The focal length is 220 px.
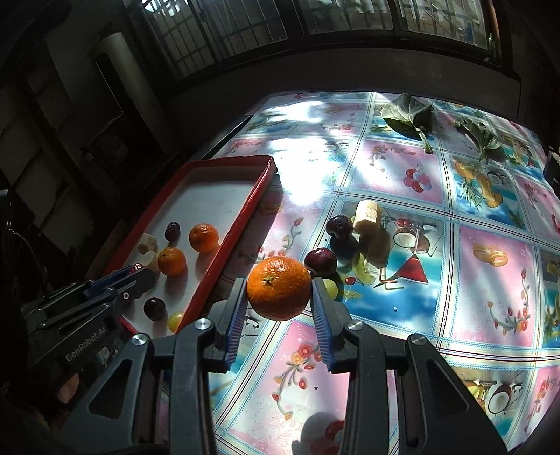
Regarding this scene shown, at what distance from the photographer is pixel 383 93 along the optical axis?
0.390m

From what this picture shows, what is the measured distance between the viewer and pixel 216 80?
126.5 centimetres

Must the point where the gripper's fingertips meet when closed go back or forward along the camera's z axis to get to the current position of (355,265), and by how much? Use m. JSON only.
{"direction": "forward", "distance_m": 0.065}

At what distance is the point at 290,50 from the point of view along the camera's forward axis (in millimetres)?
956

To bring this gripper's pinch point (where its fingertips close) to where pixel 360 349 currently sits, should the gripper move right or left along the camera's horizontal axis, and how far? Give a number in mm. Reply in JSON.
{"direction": "right", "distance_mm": 28}

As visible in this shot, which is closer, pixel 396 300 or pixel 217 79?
pixel 396 300

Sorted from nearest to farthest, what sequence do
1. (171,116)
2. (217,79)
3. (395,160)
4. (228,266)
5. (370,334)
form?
(370,334), (228,266), (395,160), (217,79), (171,116)

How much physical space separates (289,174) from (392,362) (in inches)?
11.16

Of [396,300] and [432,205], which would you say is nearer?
[396,300]

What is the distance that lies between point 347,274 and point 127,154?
1.773m

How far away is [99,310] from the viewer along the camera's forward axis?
0.081m

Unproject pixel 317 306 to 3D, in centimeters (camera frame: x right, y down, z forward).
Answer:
(2.0, 3.7, 10.0)

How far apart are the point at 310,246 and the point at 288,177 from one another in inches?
5.02

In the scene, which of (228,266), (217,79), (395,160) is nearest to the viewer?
(228,266)

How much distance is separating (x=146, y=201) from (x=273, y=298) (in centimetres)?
150.8

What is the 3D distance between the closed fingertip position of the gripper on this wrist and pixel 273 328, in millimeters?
72

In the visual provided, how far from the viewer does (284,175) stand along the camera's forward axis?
31.4cm

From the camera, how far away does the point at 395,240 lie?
195mm

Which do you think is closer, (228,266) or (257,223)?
(228,266)

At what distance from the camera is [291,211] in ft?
0.865

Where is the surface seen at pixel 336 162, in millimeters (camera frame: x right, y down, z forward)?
(87, -100, 298)

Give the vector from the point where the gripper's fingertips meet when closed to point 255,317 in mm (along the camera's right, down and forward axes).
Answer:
(-22, 46, 62)

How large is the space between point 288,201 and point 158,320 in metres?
0.216

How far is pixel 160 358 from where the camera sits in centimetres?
6.2

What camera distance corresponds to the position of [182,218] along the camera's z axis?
32.1 cm

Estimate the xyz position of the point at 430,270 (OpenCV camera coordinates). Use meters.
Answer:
(0.145, 0.037, 0.164)

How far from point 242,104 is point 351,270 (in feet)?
5.093
